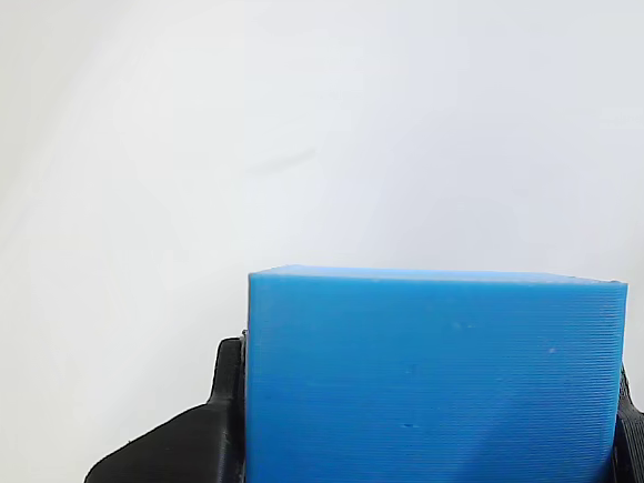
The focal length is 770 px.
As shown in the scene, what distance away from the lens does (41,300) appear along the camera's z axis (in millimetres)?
200

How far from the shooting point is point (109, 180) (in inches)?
7.97

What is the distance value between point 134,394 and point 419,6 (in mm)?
135

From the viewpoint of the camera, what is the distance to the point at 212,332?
0.20 metres

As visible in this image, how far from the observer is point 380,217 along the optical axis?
0.21 meters

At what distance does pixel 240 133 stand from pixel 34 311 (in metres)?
0.08

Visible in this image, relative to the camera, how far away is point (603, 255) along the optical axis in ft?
0.68

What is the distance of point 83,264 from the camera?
201mm

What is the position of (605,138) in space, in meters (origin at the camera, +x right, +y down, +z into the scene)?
(0.083, -0.030, 0.208)

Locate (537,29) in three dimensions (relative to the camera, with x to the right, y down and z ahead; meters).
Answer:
(0.063, -0.062, 0.209)

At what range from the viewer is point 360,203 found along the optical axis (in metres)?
0.21

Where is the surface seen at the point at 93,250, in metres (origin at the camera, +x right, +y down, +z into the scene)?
(-0.062, 0.003, 0.201)

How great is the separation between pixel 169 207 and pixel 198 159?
0.01m

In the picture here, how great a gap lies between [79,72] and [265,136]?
0.06 metres

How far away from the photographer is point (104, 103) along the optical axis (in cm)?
20.4

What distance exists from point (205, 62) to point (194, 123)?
0.058 feet

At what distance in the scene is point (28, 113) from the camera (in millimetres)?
203

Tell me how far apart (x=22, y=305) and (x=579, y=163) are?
16.3cm
